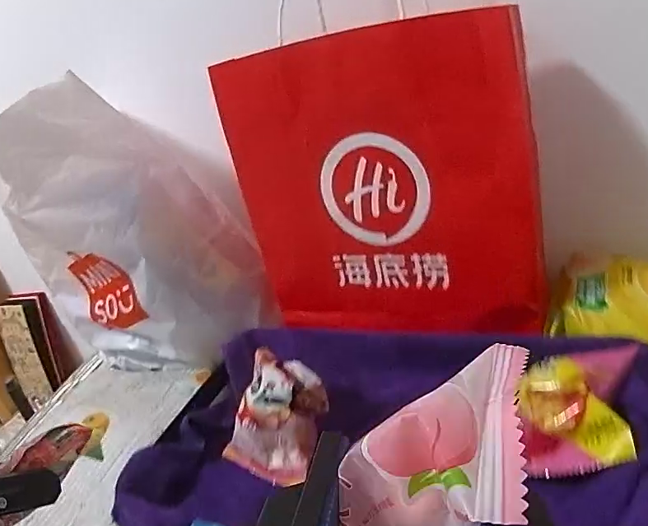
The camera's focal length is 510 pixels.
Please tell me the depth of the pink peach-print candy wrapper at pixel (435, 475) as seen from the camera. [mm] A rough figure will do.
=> 96 millimeters
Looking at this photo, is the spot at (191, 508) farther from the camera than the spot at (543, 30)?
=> no
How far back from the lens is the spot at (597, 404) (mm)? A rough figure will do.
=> 239 millimeters
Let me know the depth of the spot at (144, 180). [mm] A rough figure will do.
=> 425 millimeters
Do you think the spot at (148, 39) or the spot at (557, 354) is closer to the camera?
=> the spot at (557, 354)
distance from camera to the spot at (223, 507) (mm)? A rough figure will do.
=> 313 millimeters
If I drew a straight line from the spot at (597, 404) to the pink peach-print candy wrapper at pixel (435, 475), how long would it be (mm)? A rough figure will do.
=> 192 millimeters
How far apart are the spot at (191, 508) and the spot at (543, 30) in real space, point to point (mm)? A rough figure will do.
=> 463 millimeters
